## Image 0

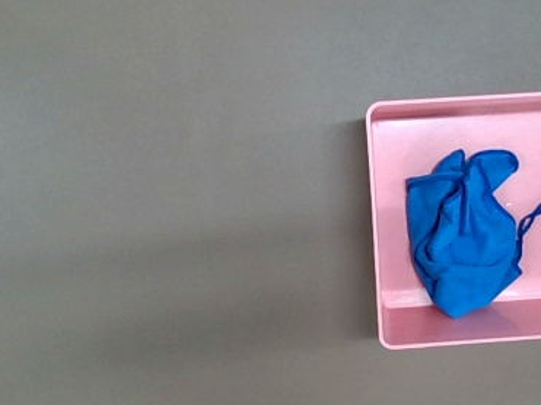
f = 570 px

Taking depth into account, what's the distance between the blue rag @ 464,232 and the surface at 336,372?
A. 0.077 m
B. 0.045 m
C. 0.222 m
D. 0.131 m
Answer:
C
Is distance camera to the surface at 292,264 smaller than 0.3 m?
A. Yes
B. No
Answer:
B
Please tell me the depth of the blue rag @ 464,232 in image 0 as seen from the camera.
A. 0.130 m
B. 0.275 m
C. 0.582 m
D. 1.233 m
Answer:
C
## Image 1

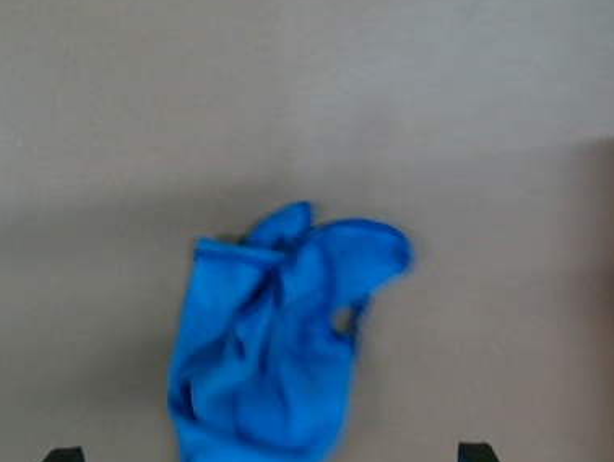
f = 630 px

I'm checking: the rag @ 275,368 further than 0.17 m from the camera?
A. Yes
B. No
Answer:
A
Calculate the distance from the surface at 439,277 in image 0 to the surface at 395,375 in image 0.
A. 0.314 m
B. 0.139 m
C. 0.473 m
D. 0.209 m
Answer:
B
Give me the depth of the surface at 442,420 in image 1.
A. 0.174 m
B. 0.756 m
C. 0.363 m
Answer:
C
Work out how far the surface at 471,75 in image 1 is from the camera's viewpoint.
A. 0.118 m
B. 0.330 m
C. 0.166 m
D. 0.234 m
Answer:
B
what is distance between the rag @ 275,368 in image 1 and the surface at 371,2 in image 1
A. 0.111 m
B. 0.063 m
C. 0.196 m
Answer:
C
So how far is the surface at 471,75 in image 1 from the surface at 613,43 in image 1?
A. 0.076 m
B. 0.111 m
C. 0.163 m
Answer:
A
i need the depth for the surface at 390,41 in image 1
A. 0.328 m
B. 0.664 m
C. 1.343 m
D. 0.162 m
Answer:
A
